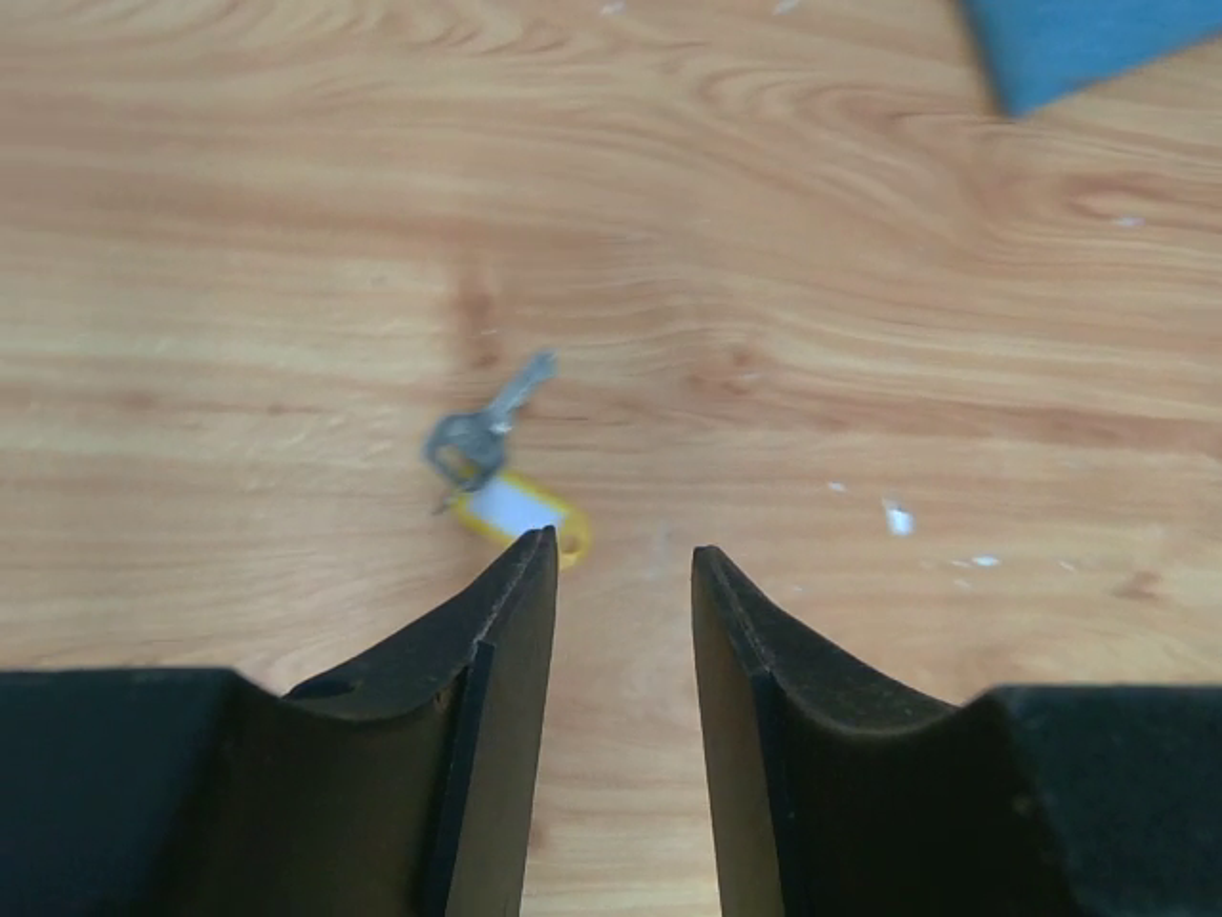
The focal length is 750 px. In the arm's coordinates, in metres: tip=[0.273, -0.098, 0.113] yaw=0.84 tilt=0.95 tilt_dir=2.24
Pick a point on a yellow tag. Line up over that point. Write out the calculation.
Yellow tag: at (506, 507)
Where the gripper would land: (552, 536)
Error right in the picture ≈ -0.016 m
Error up in the picture ≈ 0.010 m
Picture right, in the arm's axes = (cos(yaw), sin(yaw)) = (cos(0.84), sin(0.84)) = (0.667, 0.745)
Picture up, in the arm's axes = (-sin(yaw), cos(yaw)) = (-0.745, 0.667)
Move = error right · picture right + error up · picture up = -0.016 · (0.667, 0.745) + 0.010 · (-0.745, 0.667) = (-0.018, -0.005) m
New position = tip + move = (0.273, -0.098) + (-0.018, -0.005) = (0.255, -0.103) m
Distance to move = √((-0.018)² + (-0.005)²) = 0.019 m
Already lined up (within 0.02 m)? 0.019 < 0.02, so yes
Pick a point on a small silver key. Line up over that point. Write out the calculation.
Small silver key: at (464, 447)
Where the gripper would land: (552, 536)
Error right in the picture ≈ -0.030 m
Error up in the picture ≈ 0.029 m
Picture right, in the arm's axes = (cos(yaw), sin(yaw)) = (cos(0.84), sin(0.84)) = (0.667, 0.745)
Picture up, in the arm's axes = (-sin(yaw), cos(yaw)) = (-0.745, 0.667)
Move = error right · picture right + error up · picture up = -0.030 · (0.667, 0.745) + 0.029 · (-0.745, 0.667) = (-0.042, -0.003) m
New position = tip + move = (0.273, -0.098) + (-0.042, -0.003) = (0.231, -0.101) m
Distance to move = √((-0.042)² + (-0.003)²) = 0.042 m
Already lined up (within 0.02 m)? 0.042 ≥ 0.02, so no
